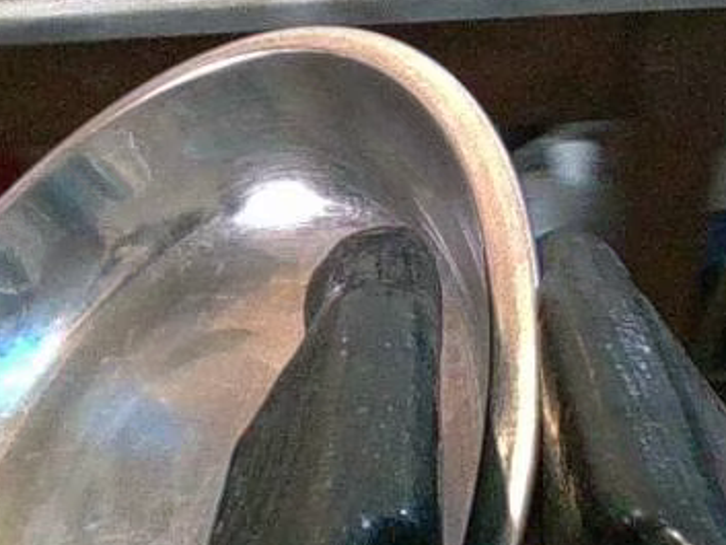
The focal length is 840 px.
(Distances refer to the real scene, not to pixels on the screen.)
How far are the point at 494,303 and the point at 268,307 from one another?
8.8 centimetres

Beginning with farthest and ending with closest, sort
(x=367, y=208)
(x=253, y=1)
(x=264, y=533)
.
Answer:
(x=253, y=1)
(x=367, y=208)
(x=264, y=533)

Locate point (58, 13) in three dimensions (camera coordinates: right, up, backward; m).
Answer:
(-0.157, 0.134, -0.430)

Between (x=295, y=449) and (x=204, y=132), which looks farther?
(x=204, y=132)

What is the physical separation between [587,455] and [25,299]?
0.159 m

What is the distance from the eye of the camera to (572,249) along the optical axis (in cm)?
8.9

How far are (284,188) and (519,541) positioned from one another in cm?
11.3

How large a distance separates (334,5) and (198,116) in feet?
0.878

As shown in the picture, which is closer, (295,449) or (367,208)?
(295,449)

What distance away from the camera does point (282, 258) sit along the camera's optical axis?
17.1 cm

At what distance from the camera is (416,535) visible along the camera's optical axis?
0.199ft

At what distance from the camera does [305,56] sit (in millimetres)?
144

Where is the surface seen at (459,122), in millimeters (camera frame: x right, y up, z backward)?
(13, 20, -108)

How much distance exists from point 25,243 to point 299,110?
3.06 inches

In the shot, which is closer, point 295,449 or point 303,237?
point 295,449

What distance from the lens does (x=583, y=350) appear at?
7.3 cm

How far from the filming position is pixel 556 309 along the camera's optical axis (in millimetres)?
80

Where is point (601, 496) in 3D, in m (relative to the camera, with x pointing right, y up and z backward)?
(0.018, -0.016, -0.062)

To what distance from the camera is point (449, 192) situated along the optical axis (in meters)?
0.114

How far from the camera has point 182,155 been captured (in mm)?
180

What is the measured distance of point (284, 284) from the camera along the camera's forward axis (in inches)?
6.59

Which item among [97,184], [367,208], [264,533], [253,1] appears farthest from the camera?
[253,1]

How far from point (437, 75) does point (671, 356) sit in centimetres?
6.0
